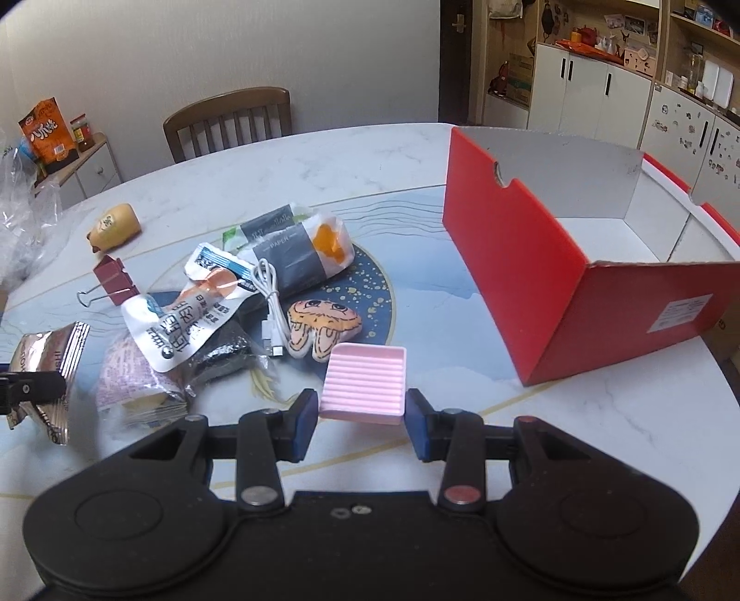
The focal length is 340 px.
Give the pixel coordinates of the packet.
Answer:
(52, 349)

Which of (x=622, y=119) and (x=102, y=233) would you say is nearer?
(x=102, y=233)

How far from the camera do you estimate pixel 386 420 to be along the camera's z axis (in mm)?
152

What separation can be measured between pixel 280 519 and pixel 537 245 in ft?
0.631

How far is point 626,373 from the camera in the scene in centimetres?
21.5

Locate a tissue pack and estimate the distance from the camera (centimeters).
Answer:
[296, 252], 27.0 centimeters

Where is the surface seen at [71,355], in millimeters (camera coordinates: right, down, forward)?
(-201, 27, 172)

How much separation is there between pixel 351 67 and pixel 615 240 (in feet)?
3.622

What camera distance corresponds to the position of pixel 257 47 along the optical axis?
86.0cm

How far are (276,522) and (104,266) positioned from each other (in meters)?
0.326

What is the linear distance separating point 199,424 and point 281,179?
0.432 m

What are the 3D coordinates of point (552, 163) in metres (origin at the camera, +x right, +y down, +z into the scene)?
(0.205, -0.165, 0.307)

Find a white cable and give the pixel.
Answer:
[271, 305]

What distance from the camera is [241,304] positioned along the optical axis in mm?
241

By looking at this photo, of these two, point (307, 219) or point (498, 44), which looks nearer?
point (307, 219)

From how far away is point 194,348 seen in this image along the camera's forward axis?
215 millimetres

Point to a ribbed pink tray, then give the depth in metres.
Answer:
[366,386], 0.161 metres

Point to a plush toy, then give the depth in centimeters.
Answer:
(322, 331), 22.4 centimeters

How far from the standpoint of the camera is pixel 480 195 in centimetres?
25.0

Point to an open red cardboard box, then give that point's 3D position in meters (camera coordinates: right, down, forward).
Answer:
(555, 287), at (0.105, -0.016, 0.168)

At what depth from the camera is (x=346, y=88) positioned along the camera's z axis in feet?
3.478

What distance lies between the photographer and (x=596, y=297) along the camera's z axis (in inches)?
5.99

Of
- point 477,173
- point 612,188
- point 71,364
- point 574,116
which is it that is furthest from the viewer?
point 574,116
